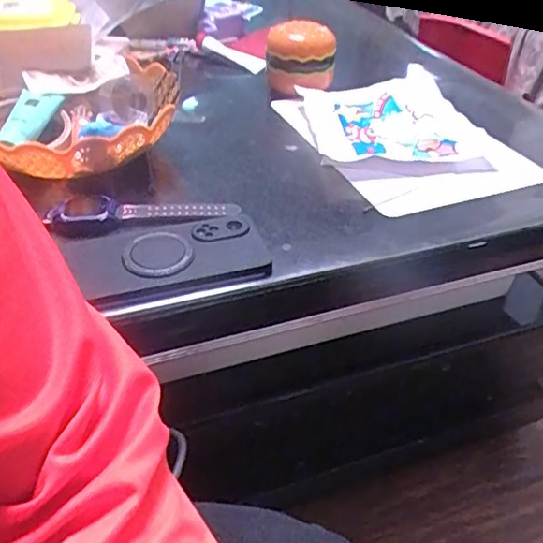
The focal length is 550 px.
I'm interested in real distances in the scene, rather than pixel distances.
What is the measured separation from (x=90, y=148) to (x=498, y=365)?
0.62 metres

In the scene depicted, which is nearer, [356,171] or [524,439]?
[356,171]

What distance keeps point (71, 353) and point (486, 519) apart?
0.72 m

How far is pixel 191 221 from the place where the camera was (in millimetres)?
484

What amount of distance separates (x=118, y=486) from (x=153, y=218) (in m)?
0.30

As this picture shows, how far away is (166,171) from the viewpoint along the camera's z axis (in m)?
0.59

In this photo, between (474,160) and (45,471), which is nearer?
(45,471)

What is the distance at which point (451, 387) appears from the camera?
71.4 cm

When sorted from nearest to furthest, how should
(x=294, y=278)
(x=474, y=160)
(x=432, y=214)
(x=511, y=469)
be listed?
(x=294, y=278), (x=432, y=214), (x=474, y=160), (x=511, y=469)

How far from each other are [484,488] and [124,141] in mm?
684

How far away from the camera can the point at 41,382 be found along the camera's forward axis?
0.22 meters

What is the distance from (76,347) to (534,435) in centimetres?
84.9

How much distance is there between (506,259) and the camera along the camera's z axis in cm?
52.3

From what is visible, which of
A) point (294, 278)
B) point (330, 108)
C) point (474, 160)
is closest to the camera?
point (294, 278)

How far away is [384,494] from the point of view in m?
0.77

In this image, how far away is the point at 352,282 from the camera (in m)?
0.47

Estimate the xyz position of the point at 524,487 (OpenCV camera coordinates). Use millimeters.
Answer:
(368, 314, 797)

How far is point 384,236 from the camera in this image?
48.7 cm

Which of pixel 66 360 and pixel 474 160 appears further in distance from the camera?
pixel 474 160

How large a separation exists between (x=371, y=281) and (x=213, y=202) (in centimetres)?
16.9

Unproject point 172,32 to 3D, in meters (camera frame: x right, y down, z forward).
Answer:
(-0.157, -0.379, 0.869)

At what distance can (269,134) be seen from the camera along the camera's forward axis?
2.295 ft

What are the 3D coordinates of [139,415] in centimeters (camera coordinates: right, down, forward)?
(-6.2, 6.8, 25.8)
